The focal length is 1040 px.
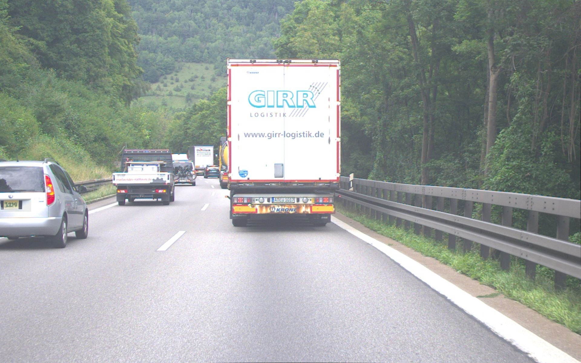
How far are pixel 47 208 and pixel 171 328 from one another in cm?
875

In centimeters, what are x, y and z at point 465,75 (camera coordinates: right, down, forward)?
(753, -434, 4414)

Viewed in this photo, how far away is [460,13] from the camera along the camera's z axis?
38.9 meters

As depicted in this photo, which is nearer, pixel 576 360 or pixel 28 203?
pixel 576 360

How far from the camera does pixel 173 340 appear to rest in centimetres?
872

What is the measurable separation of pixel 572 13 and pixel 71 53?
58.5 meters

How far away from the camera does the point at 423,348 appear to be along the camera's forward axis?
27.9 ft

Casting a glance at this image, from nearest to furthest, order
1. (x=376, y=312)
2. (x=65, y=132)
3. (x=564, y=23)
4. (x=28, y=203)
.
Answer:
1. (x=376, y=312)
2. (x=28, y=203)
3. (x=564, y=23)
4. (x=65, y=132)

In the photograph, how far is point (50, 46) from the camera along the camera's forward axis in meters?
78.0

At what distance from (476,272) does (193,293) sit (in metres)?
4.18

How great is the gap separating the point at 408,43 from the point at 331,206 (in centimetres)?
3281

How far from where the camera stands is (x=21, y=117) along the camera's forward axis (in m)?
51.6

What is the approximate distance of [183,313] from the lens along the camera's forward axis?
410 inches

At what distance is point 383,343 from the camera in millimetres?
8684

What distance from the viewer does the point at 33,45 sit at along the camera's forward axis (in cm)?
7591

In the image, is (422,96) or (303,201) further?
(422,96)

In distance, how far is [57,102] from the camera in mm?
59856

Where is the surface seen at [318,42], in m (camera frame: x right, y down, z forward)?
(2.14, -9.67, 74.32)

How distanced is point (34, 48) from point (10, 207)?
62284 mm

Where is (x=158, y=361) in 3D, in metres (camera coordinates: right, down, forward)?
(-0.98, 1.38, 7.84)

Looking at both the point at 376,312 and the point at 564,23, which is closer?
the point at 376,312

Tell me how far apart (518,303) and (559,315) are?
1.23 metres

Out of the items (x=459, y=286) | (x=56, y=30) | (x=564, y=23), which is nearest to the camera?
(x=459, y=286)
